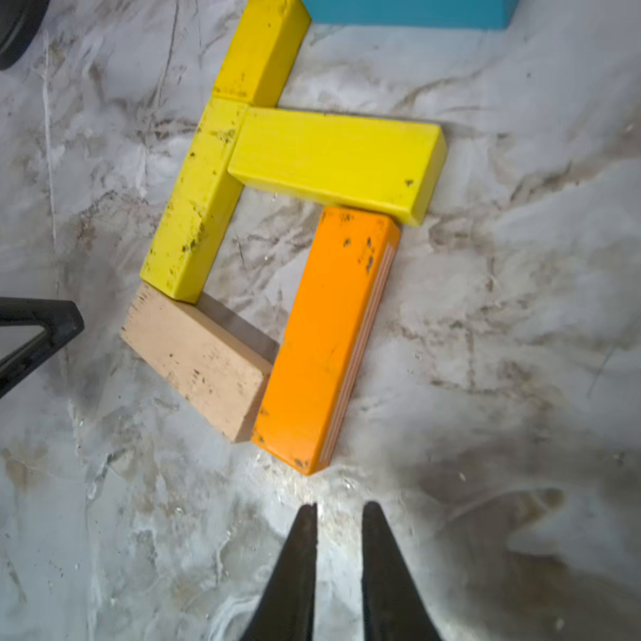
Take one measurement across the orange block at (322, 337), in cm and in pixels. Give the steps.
True size ≈ 3.0 cm
Edge pixels: (287, 326), (363, 350)
Apparent size = sqrt((363 - 287)^2 + (350 - 326)^2) = 80 px
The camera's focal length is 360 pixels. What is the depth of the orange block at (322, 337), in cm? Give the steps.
Distance from the camera = focal length * true size / apparent size = 360 * 3.0 / 80 = 13.5 cm
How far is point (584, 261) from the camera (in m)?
0.11
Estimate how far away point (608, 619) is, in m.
0.09
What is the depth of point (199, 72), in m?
0.20
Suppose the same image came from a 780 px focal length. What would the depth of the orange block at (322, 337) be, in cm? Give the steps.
Distance from the camera = focal length * true size / apparent size = 780 * 3.0 / 80 = 29.2 cm
